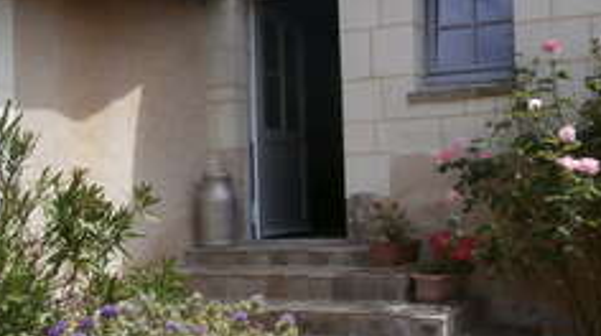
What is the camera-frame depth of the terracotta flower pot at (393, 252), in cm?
582.0
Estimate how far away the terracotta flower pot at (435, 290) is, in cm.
536.9
